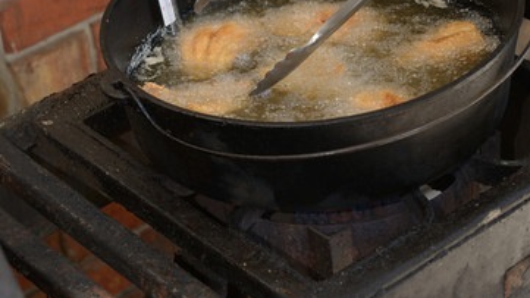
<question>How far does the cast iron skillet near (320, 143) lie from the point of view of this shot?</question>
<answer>165.3 centimeters, roughly.</answer>
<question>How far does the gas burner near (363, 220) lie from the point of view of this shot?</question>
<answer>180.9 centimeters, roughly.</answer>
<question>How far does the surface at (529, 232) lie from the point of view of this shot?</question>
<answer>175.8 centimeters, roughly.</answer>
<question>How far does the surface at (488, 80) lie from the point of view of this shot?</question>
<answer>170.5 centimeters, roughly.</answer>
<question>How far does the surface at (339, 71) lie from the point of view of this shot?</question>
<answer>179.9 centimeters, roughly.</answer>
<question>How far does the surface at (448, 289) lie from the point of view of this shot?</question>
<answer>171.3 centimeters, roughly.</answer>
